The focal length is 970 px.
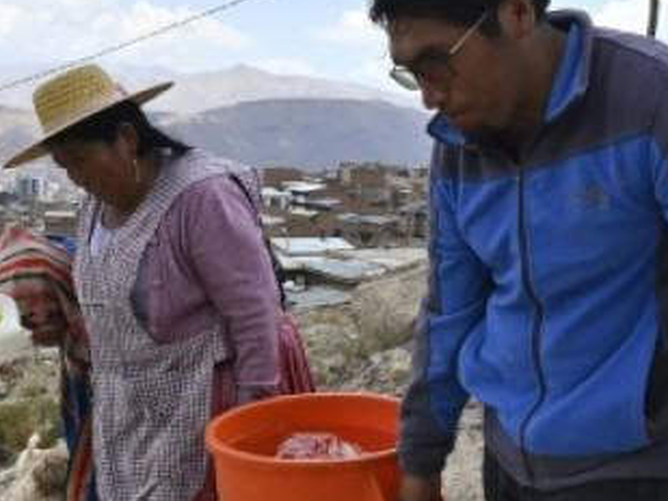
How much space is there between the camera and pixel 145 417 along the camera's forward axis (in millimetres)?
2734

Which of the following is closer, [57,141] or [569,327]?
[569,327]

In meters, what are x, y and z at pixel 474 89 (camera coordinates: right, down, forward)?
(0.21, -0.24, 1.47)

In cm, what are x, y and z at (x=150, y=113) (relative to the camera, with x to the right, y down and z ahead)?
(-49, -40, 299)

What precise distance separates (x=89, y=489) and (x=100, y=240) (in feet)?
2.58

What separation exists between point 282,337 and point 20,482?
1367mm

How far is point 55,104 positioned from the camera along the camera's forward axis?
8.56 feet

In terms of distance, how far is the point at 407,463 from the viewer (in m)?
1.99

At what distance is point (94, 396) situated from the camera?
292 centimetres

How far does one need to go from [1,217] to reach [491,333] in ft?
196

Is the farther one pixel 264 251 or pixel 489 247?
pixel 264 251

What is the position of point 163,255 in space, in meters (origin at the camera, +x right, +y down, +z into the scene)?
(-0.39, 0.00, 2.58)

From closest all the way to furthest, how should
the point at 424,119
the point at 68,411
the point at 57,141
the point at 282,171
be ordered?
the point at 424,119 < the point at 57,141 < the point at 68,411 < the point at 282,171

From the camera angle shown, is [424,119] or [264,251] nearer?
[424,119]

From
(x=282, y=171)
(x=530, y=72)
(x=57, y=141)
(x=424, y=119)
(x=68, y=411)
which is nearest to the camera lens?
(x=530, y=72)

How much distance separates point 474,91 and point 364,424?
1.25 metres

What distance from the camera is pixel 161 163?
8.89 ft

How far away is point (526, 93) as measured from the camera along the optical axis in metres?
1.47

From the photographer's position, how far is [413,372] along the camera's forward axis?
196cm

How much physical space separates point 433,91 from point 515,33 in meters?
0.16

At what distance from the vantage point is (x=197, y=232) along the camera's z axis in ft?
8.41

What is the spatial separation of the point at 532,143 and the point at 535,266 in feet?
0.65

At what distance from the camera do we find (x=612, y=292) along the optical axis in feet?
4.86
